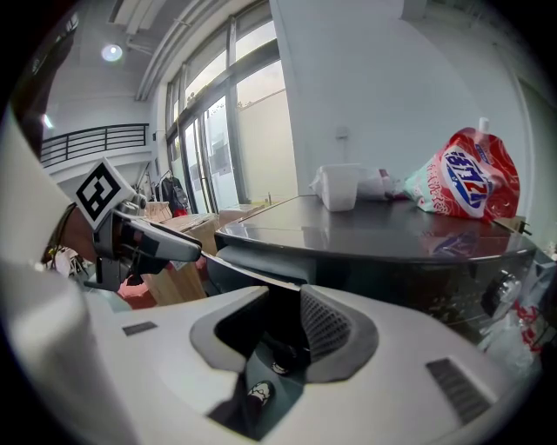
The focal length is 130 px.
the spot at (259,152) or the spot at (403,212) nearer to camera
spot at (403,212)

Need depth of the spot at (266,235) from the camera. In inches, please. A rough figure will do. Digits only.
8

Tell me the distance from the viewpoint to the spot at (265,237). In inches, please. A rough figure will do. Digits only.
7

